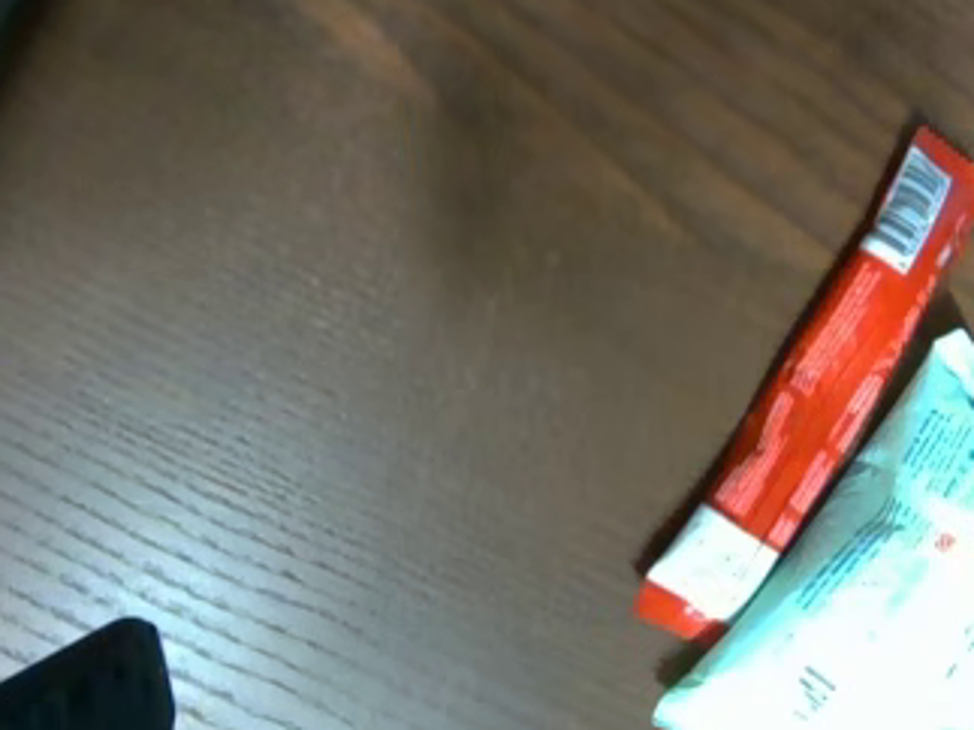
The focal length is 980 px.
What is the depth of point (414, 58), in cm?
25.3
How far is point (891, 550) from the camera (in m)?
0.257
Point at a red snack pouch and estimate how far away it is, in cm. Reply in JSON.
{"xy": [815, 405], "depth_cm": 26.8}
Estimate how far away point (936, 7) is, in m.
0.280
